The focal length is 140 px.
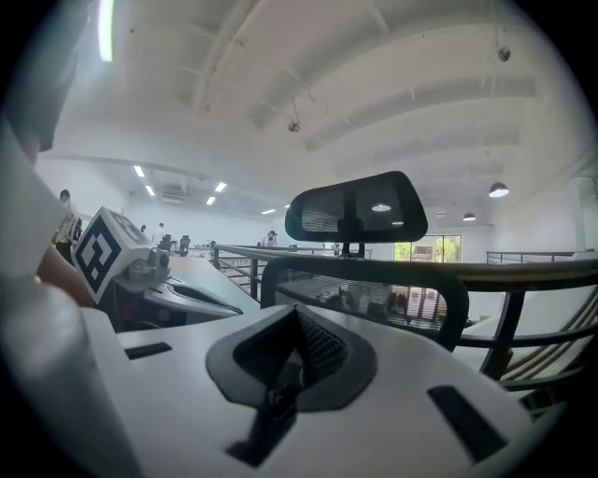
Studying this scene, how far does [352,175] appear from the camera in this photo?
431.2cm

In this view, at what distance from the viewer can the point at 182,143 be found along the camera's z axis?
1.708 metres

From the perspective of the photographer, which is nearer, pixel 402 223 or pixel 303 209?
pixel 402 223

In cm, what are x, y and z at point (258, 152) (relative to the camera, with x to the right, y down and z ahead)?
(-87.8, -185.6, 274.7)

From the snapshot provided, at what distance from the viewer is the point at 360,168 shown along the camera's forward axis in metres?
3.887

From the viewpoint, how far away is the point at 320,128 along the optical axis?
2.721 meters

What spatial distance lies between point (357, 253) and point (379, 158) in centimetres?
422.3

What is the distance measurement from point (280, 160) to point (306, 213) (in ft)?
10.949

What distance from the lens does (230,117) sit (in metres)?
2.157

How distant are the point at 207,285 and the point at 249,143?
289.6 centimetres

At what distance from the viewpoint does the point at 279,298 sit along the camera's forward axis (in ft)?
1.402

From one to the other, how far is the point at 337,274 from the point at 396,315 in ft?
0.570

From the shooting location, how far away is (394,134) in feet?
8.026

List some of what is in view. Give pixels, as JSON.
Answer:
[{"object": "black strap", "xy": [257, 434]}]

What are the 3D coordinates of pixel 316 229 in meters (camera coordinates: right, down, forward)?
(0.051, -0.024, 0.403)

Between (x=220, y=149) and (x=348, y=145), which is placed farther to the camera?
(x=348, y=145)

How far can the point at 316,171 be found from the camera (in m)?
4.023

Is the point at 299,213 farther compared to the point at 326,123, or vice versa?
the point at 326,123
